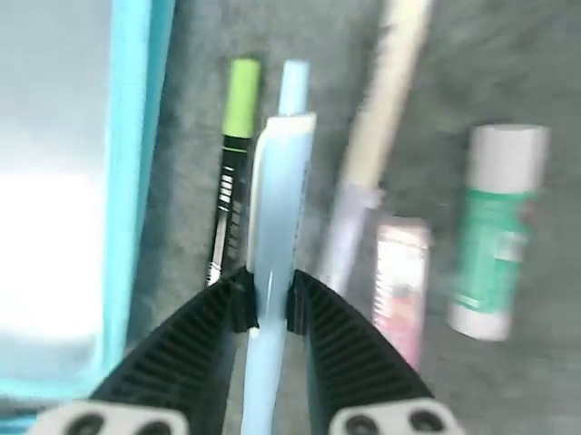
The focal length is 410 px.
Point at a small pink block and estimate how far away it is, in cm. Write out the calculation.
Location: (401, 273)
Edge pixels: (374, 291), (425, 294)
Size in pixels = sqrt((425 - 374)**2 + (294 - 291)**2) = 51 px
True size ~ 1.9 cm
Distance = focal length * true size / size in pixels = 410 * 1.9 / 51 = 15.3 cm
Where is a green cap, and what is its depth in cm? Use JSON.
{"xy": [238, 119], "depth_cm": 14.4}
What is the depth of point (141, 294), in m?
0.176
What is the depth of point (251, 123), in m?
0.147
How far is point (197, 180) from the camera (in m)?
0.159
